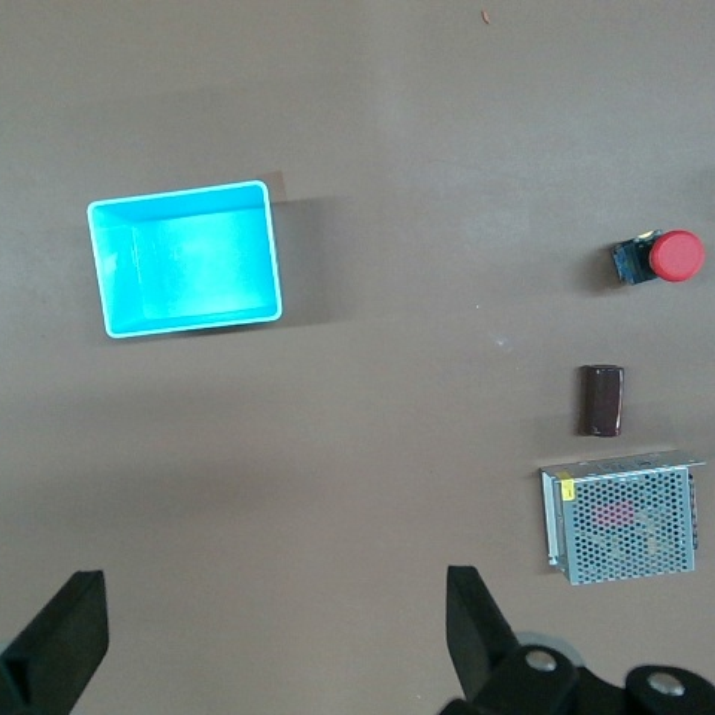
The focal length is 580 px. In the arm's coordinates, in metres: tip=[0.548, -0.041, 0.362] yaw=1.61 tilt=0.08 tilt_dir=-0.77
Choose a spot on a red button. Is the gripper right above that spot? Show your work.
Red button: pixel (677, 256)
Where the gripper would land: (329, 373)
Error right in the image: about 0.269 m
Error up in the image: about 0.099 m
Image right, in the arm's axes = (cos(yaw), sin(yaw)) = (cos(1.61), sin(1.61)) = (-0.039, 0.999)
Image up, in the arm's axes = (-sin(yaw), cos(yaw)) = (-0.999, -0.039)
Move = error right * image right + error up * image up = 0.269 * (-0.039, 0.999) + 0.099 * (-0.999, -0.039) = (-0.109, 0.265) m
Target = tip + move = (0.548, -0.041) + (-0.109, 0.265) = (0.439, 0.224) m
Length of the move = sqrt((-0.109)^2 + 0.265^2) = 0.287 m
Lined up (within 0.02 m)? 0.287 >= 0.02, so no
